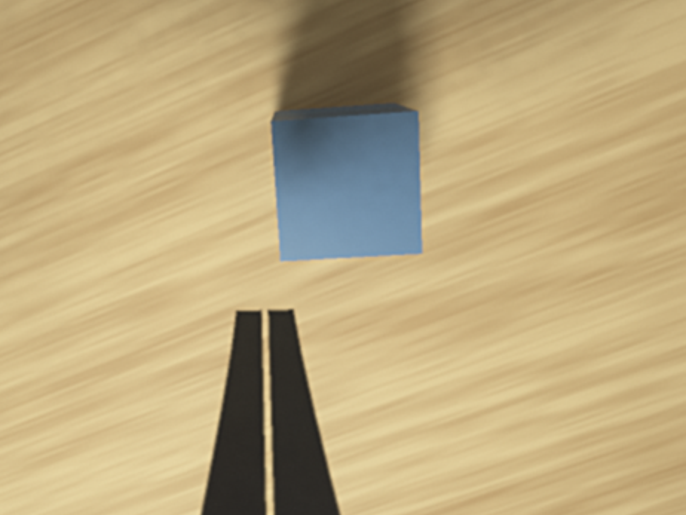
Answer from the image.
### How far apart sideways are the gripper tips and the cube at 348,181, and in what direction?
Right by 2.1 cm.

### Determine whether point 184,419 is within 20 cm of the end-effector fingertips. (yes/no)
Yes.

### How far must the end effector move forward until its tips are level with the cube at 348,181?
4.1 cm.

